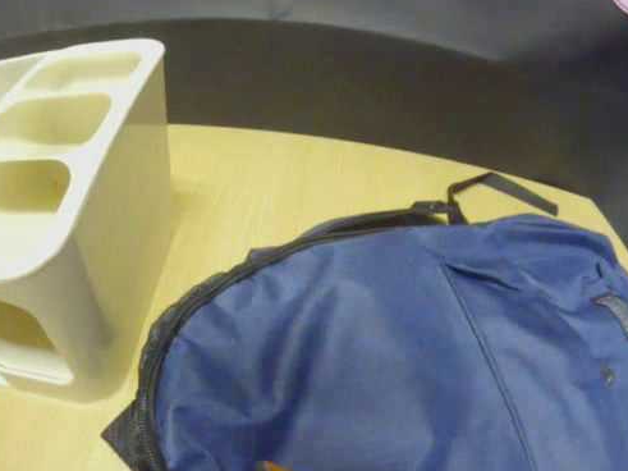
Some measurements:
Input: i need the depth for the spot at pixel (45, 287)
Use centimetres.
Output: 15.3 cm
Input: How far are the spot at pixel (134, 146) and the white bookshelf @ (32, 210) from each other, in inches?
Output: 3.1 in
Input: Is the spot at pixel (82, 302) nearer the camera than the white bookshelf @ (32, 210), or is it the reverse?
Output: the spot at pixel (82, 302)
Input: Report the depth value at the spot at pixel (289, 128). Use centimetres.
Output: 61.5 cm
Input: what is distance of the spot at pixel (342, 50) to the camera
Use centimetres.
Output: 50.7 cm
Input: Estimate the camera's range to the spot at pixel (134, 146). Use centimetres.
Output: 24.4 cm
